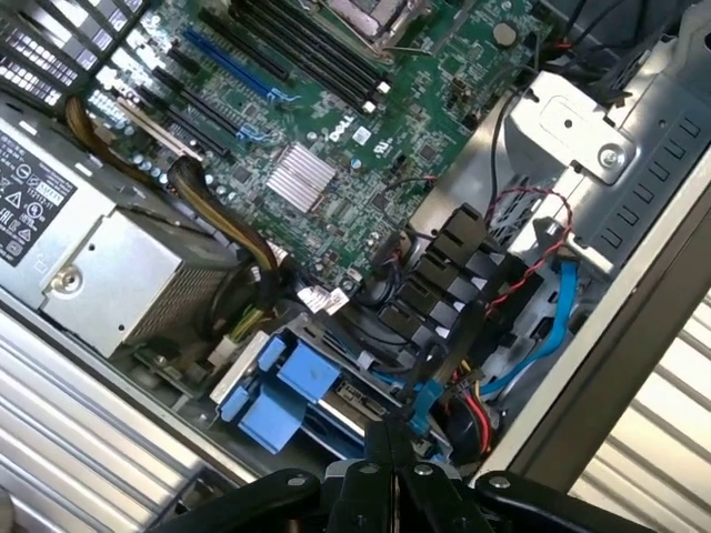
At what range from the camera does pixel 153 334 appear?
251 millimetres

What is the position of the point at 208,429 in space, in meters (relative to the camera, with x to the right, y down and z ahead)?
(-0.077, 0.083, 0.229)

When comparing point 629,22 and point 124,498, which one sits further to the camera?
point 124,498

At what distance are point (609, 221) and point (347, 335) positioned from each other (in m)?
0.194

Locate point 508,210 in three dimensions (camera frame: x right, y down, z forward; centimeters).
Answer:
(12.0, -4.8, 34.2)

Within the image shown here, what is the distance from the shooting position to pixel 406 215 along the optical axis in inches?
14.72

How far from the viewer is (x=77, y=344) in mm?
215

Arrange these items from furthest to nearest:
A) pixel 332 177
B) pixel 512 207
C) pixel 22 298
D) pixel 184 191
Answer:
pixel 332 177
pixel 512 207
pixel 184 191
pixel 22 298

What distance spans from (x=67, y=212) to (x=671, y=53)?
1.262ft

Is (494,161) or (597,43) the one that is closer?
(494,161)

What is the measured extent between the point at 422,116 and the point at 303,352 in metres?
0.245

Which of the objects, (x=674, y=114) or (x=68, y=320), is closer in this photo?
(x=68, y=320)

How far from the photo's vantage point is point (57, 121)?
1.124 ft

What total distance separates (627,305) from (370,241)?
0.193 m

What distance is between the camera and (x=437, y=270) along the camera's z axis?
0.978ft

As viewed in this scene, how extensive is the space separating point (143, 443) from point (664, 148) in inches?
18.69

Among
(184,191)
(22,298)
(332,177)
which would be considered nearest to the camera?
(22,298)

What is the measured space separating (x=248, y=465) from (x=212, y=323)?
10.1cm

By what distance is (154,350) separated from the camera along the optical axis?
0.250m

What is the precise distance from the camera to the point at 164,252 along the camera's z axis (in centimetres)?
21.9

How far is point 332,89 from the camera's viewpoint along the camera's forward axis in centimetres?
36.8

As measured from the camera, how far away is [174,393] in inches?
9.28

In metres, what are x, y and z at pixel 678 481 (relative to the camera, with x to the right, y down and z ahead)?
(0.304, 0.198, 0.407)
